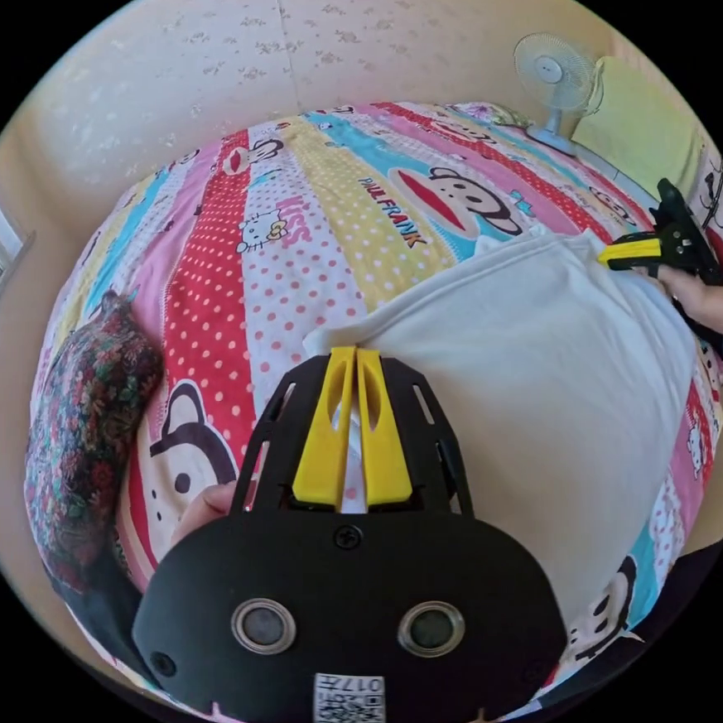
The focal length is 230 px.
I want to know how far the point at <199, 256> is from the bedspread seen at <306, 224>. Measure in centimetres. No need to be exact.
approximately 17 centimetres

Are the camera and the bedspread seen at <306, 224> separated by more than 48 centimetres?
no

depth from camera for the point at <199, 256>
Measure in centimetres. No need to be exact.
approximately 28 centimetres

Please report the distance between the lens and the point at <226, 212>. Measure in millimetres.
approximately 332 millimetres

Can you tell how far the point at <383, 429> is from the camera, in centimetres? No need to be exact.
approximately 8 centimetres

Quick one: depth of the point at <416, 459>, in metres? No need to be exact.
approximately 0.07 metres

